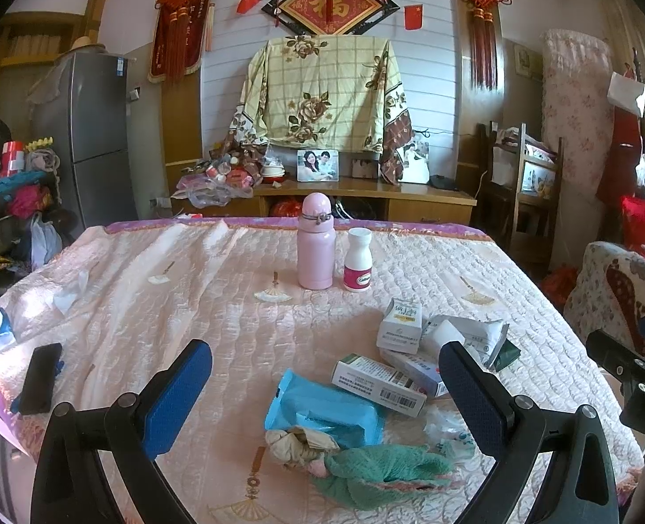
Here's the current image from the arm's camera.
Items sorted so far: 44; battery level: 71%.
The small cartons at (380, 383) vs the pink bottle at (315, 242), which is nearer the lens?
The small cartons

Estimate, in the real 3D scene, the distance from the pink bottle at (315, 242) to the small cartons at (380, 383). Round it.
Around 26 centimetres

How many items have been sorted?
44 items

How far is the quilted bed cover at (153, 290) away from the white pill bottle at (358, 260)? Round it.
Around 41 centimetres

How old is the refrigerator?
I can't tell the refrigerator's age from a photo.

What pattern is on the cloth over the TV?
Brown flowers on a checked background

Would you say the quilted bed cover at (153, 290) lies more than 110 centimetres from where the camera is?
Nope

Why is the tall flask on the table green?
The tall flask on the table is actually pink, not green.

